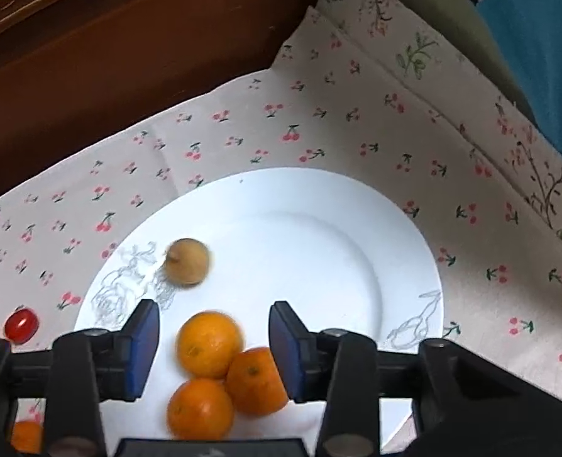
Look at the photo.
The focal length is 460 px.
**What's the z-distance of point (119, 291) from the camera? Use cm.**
That's 27.5 centimetres.

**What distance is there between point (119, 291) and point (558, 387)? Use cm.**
Roughly 25.1 centimetres.

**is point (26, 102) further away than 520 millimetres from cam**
No.

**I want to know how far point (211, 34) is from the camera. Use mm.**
I'd estimate 378 millimetres.

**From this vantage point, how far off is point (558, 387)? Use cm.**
The camera is 18.2 centimetres from point (558, 387).

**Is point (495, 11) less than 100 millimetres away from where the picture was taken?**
No.

